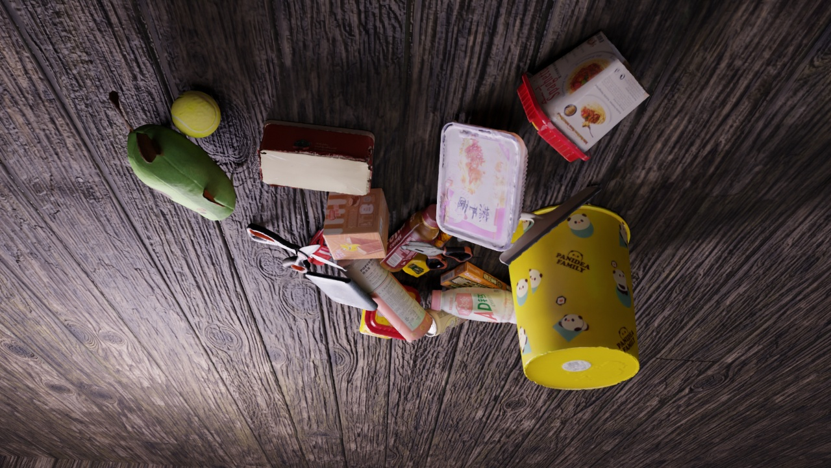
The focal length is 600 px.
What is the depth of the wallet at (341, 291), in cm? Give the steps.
Edges: (305, 273), (377, 308)
True size ≈ 14.9 cm
Apparent size = √((377 − 305)² + (308 − 273)²) = 80 px
Distance = focal length × true size / apparent size = 600 × 14.9 / 80 = 111.8 cm
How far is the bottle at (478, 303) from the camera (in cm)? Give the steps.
Edges: (430, 300), (513, 307)
True size ≈ 16.8 cm
Apparent size = √((513 − 430)² + (307 − 300)²) = 83 px
Distance = focal length × true size / apparent size = 600 × 16.8 / 83 = 121.4 cm
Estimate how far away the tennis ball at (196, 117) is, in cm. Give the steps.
Edges: (171, 114), (221, 114)
True size ≈ 7.0 cm
Apparent size = 221 − 171 = 50 px
Distance = focal length × true size / apparent size = 600 × 7.0 / 50 = 84.0 cm
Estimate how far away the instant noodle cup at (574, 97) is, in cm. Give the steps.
Edges: (537, 130), (628, 63)
True size ≈ 14.3 cm
Apparent size = √((628 − 537)² + (130 − 63)²) = 113 px
Distance = focal length × true size / apparent size = 600 × 14.3 / 113 = 75.9 cm
